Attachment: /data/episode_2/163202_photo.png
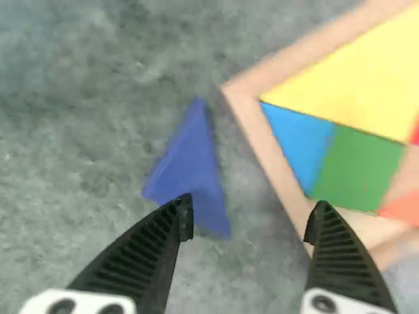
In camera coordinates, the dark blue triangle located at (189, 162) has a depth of 13cm.
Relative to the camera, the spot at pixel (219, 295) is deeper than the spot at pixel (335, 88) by 3cm.
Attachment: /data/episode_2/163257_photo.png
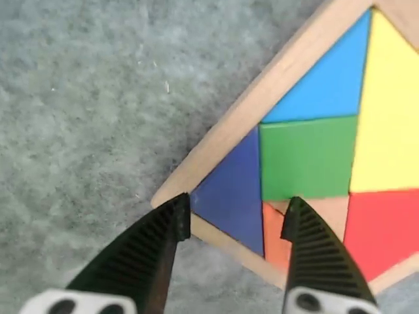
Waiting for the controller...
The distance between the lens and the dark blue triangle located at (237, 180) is 13cm.
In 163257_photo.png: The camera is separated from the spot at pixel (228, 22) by 11cm.
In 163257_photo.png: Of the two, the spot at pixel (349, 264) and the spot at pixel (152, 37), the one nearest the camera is the spot at pixel (349, 264).
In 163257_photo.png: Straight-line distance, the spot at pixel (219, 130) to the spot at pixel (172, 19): 4cm.
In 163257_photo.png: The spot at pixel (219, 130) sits 12cm from the camera.
